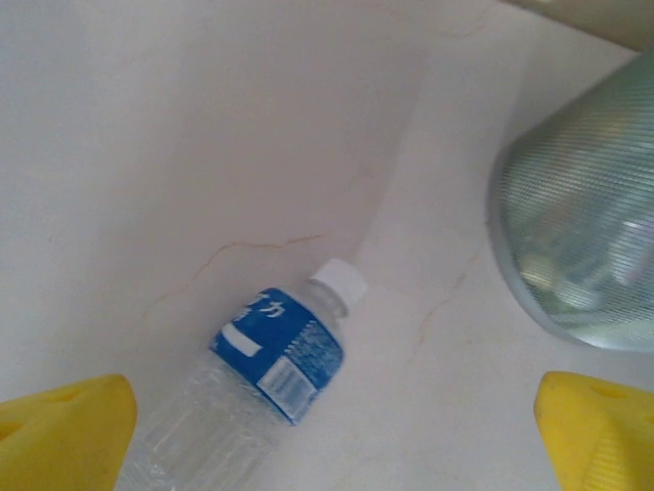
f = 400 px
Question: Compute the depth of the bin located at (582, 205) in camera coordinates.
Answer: 26.4 cm

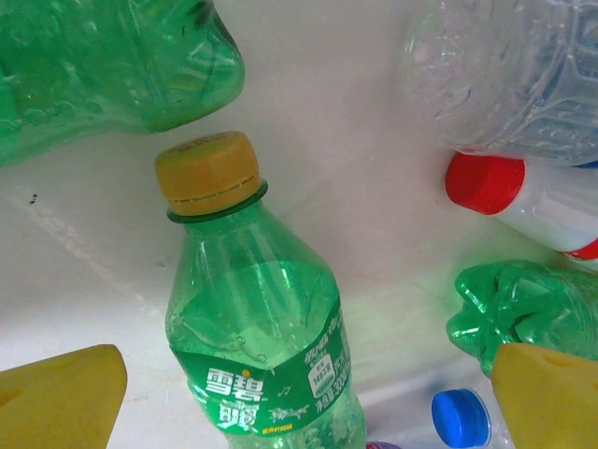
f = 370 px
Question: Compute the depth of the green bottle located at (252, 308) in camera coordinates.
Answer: 11.0 cm

